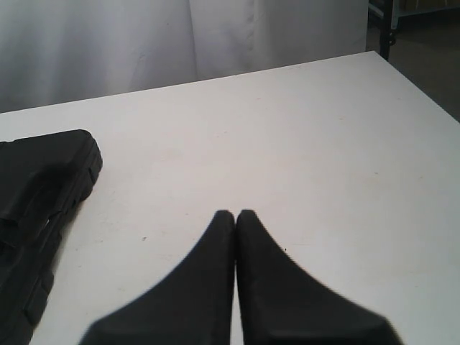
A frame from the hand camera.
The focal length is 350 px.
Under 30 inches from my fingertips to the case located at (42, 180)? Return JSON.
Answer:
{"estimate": true}
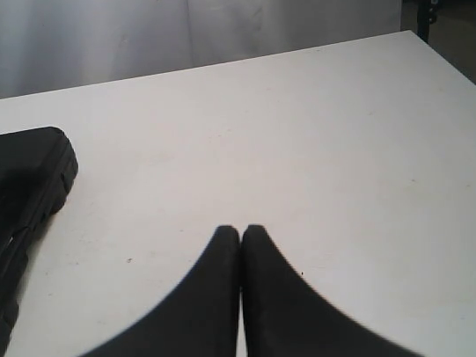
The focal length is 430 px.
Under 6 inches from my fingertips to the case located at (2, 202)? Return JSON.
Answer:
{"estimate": false}
